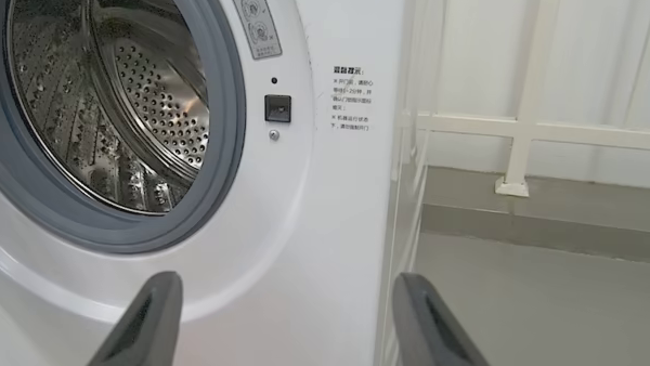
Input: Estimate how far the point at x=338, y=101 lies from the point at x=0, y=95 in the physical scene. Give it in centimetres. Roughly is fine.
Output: 39 cm
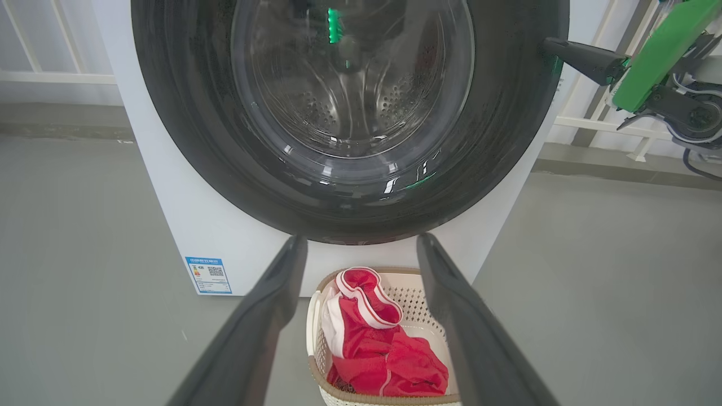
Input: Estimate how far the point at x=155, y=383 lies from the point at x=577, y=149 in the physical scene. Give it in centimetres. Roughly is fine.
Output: 186 cm
